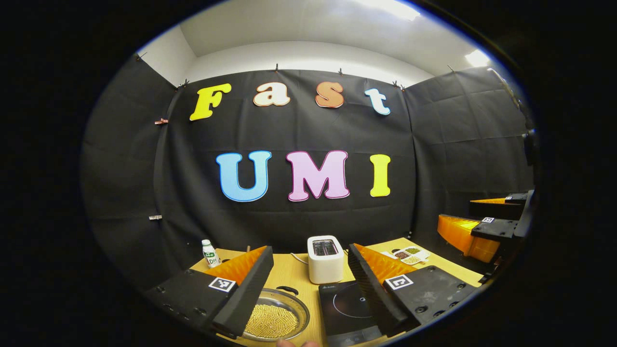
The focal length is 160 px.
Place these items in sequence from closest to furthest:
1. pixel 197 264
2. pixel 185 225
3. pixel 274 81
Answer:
pixel 197 264 → pixel 185 225 → pixel 274 81

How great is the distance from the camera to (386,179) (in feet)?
3.015

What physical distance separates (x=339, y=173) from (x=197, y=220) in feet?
3.119

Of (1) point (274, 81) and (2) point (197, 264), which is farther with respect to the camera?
(1) point (274, 81)

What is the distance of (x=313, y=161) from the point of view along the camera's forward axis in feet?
2.922

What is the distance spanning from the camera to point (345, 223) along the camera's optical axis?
2.892 ft

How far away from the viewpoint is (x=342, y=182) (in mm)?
890

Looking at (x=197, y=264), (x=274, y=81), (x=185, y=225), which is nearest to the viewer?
(x=197, y=264)

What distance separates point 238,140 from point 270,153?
22.6 centimetres

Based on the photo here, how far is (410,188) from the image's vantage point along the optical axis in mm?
934

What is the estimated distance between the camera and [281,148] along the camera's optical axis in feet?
2.889

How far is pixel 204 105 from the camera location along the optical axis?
2.642ft

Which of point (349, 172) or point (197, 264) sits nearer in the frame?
point (197, 264)

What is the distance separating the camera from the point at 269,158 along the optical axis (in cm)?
87.4

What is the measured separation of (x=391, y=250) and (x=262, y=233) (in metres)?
0.731

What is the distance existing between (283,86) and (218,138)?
0.594m

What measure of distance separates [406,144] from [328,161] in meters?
0.631

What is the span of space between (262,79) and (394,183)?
1.265 m

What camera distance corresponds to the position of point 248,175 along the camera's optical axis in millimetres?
846

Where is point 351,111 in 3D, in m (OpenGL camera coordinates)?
(0.293, 0.508, -0.935)

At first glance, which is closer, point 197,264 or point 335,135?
point 197,264

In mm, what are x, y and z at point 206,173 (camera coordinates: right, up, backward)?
(-618, 25, -794)

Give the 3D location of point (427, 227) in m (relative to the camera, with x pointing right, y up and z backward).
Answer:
(0.883, -0.418, -0.826)
